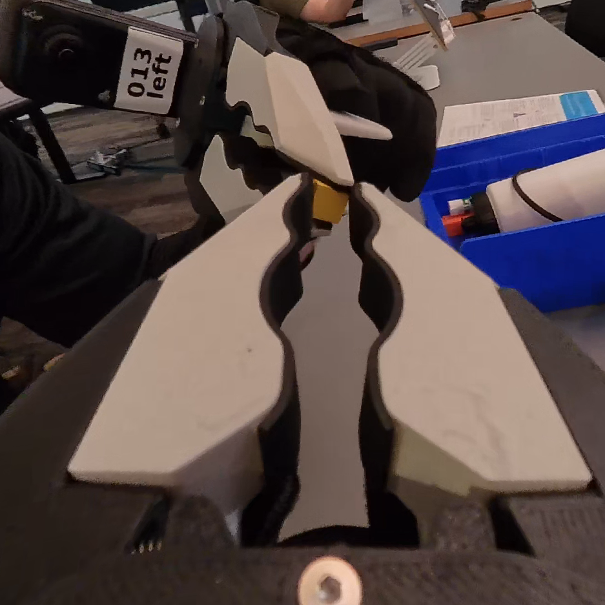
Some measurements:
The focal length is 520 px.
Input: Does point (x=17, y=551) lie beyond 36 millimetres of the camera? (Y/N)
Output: Y
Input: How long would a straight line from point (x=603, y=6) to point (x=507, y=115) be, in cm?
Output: They're about 81 centimetres apart.
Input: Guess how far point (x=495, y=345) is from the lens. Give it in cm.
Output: 8 centimetres.
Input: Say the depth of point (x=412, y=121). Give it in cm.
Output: Point (x=412, y=121) sits about 25 centimetres away.
